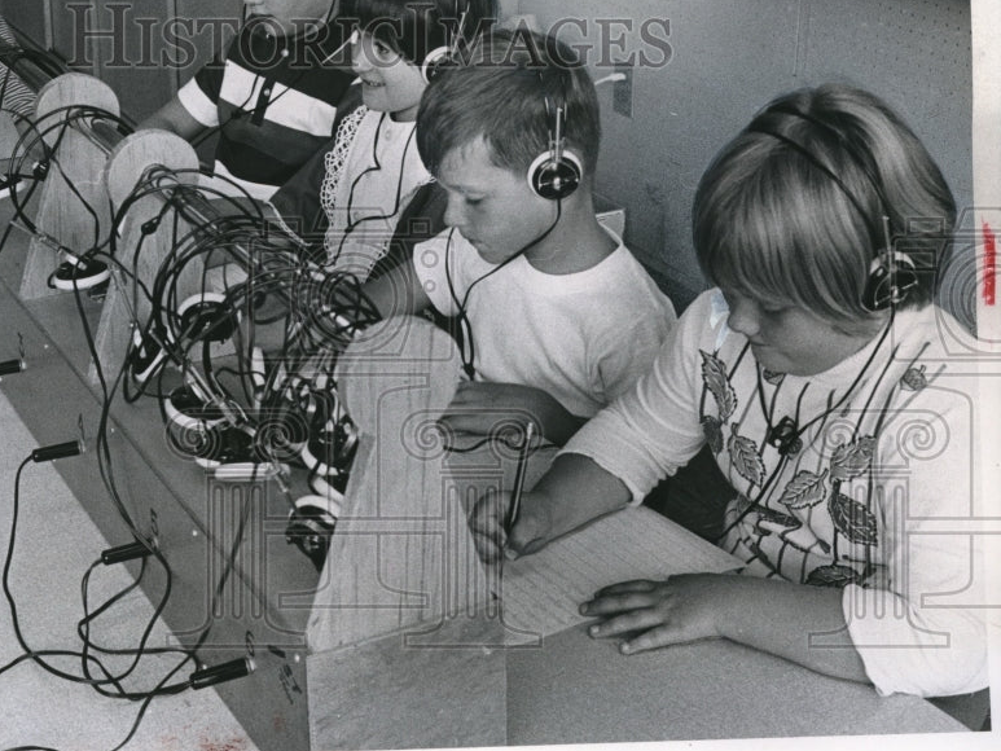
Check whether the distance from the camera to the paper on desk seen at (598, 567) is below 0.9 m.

no

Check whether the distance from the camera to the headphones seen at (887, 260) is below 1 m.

no

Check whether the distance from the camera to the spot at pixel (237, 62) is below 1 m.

no

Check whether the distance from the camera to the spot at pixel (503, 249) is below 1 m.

no

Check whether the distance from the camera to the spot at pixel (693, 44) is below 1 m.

no

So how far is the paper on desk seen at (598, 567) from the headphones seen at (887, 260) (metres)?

0.34 m

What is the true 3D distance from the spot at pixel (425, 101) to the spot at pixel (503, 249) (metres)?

0.14 m

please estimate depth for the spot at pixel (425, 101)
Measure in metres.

1.95 m

